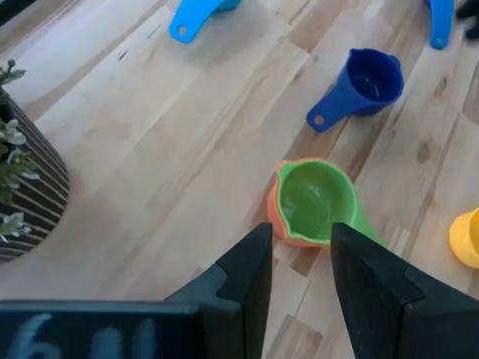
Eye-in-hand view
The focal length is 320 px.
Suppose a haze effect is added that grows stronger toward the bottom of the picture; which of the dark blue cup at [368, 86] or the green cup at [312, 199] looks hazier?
the green cup
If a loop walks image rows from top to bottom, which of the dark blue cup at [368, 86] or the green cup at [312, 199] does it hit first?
the dark blue cup
